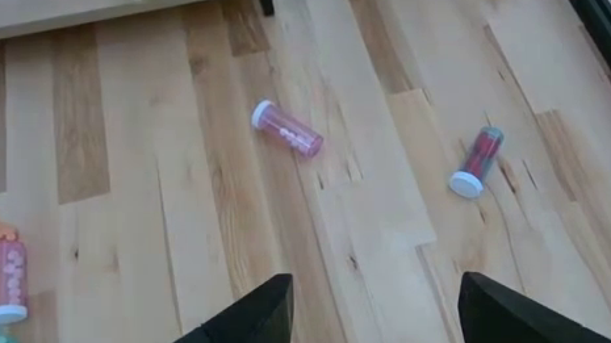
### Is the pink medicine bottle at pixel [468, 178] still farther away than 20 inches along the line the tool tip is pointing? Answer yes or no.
No.

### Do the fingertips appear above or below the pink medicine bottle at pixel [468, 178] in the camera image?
Below.

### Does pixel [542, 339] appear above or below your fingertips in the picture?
Below.

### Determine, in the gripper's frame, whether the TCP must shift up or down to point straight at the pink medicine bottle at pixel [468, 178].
Down.

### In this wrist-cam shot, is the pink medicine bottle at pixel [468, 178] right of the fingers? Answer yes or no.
Yes.

